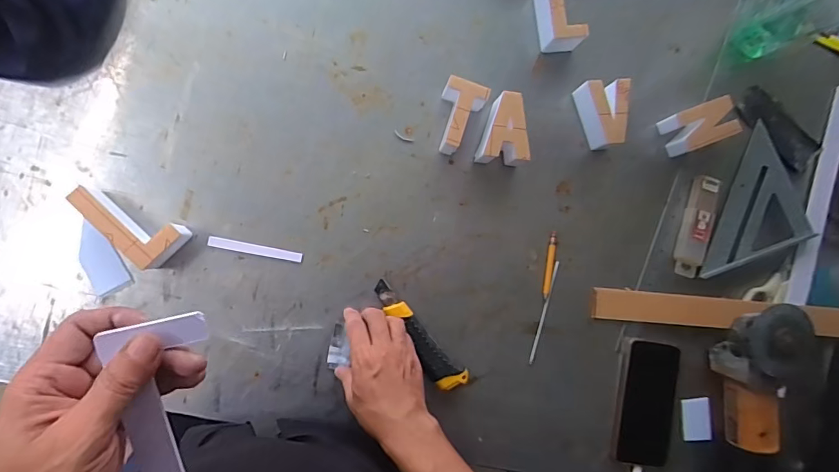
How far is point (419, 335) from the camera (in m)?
0.54
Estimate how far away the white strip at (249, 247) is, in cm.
53.9
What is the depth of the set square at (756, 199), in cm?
63.8
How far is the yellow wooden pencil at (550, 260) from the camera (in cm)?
59.4
